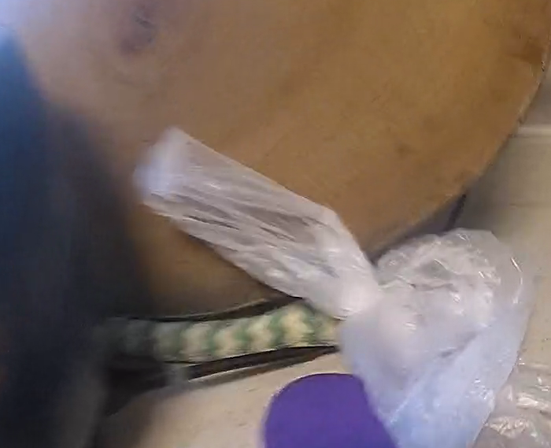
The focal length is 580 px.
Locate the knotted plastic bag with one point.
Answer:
(437, 338)

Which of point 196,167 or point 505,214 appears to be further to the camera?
point 505,214

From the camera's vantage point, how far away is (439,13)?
233 mm

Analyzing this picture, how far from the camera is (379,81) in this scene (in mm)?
246

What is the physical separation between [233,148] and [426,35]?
9.8cm

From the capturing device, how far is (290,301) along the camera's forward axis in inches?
11.10

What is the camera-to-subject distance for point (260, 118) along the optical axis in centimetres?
26.0

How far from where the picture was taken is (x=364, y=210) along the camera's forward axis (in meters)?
0.26

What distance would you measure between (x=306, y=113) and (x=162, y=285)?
10.9 cm

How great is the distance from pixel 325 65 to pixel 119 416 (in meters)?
0.18

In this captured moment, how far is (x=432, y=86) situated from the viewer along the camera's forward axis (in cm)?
24.2

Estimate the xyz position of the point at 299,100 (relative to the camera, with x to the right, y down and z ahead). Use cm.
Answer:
(0.9, -5.5, 25.5)

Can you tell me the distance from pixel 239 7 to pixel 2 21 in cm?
13.4

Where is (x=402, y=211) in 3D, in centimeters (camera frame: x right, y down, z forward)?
(5.7, -0.6, 26.0)

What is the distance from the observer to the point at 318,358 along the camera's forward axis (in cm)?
27.6

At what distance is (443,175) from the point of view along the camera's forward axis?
0.831ft

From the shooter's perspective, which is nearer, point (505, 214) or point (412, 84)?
point (412, 84)
